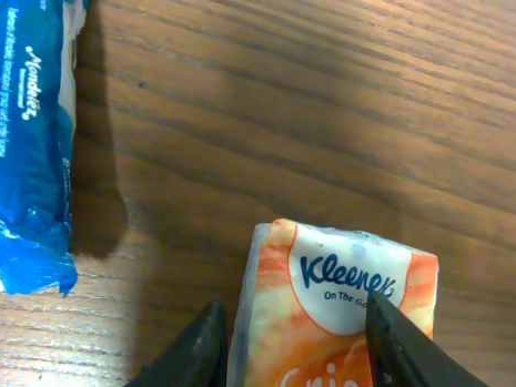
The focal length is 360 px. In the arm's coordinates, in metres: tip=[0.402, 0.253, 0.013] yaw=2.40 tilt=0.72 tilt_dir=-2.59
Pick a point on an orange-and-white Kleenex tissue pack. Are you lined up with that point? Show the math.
Orange-and-white Kleenex tissue pack: pixel (341, 288)
Where the gripper would land if it went straight down: (286, 330)
Gap right in the image ≈ 0.013 m
Gap up in the image ≈ 0.011 m
Image right, in the arm's axes = (cos(yaw), sin(yaw)) = (cos(2.40), sin(2.40)) = (-0.737, 0.675)
Image up, in the arm's axes = (-sin(yaw), cos(yaw)) = (-0.675, -0.737)
Move = gap right * image right + gap up * image up = 0.013 * (-0.737, 0.675) + 0.011 * (-0.675, -0.737) = (-0.017, 0.001) m
Goal = tip + move = (0.402, 0.253) + (-0.017, 0.001) = (0.385, 0.254) m
Distance to move = sqrt((-0.017)^2 + 0.001^2) = 0.017 m
Lined up (within 0.02 m)? 0.017 < 0.02, so yes
